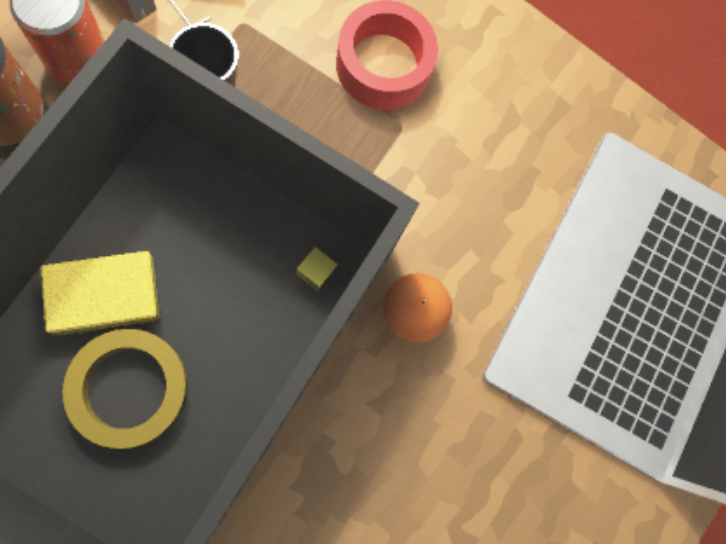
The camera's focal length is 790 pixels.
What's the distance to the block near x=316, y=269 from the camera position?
around 795 mm
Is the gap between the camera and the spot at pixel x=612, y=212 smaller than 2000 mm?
yes
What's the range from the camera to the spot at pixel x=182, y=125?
around 823 mm
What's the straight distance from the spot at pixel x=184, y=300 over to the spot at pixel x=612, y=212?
around 466 mm
